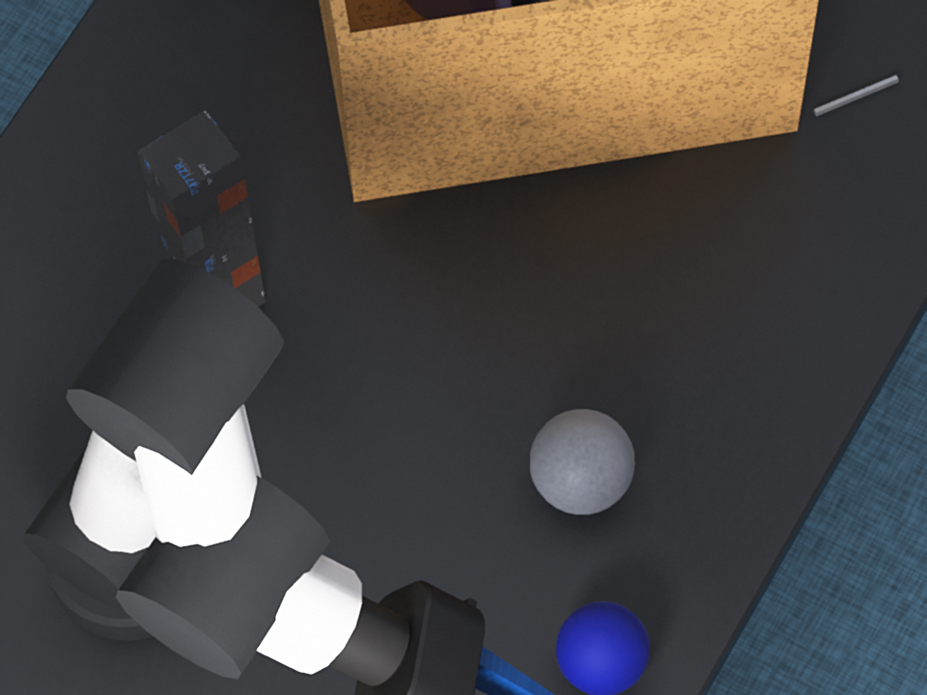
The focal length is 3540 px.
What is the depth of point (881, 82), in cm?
237.2
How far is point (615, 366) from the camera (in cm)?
230.0
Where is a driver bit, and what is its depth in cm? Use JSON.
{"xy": [856, 96], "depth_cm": 236.8}
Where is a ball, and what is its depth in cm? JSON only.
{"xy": [603, 649], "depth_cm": 216.6}
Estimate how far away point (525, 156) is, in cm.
233.0
